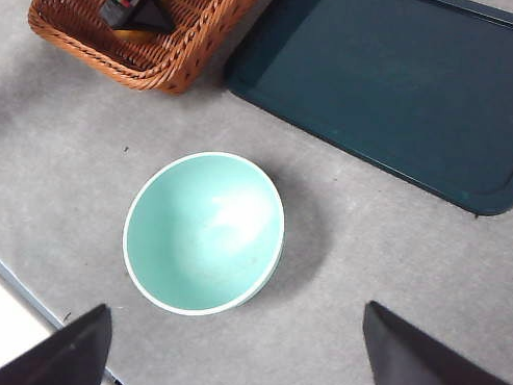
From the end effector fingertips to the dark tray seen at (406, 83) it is 32.0 cm.
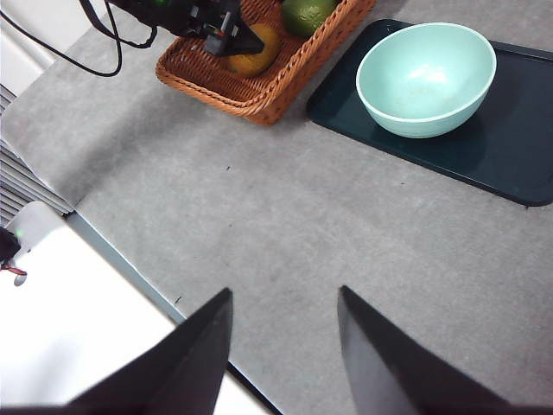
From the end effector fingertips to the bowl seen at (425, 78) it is 35.9 cm.
